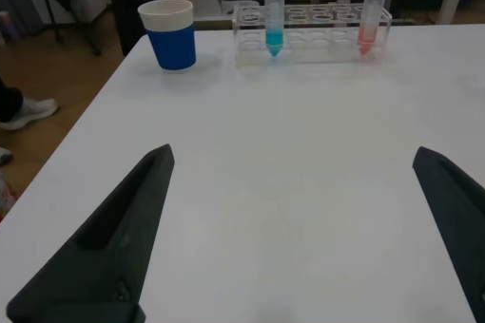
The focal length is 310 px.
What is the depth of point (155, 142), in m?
0.359
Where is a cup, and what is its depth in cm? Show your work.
Position in the image: (165, 13)
Opposite edges: (148, 36), (193, 33)
Apparent size = sqrt((193 - 148)^2 + (36 - 33)^2) = 45 px
Physical size ≈ 6.4 cm
Distance from the camera = focal length * physical size / apparent size = 310 * 6.4 / 45 = 44.1 cm
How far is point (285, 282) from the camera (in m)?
0.234
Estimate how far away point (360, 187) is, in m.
0.302
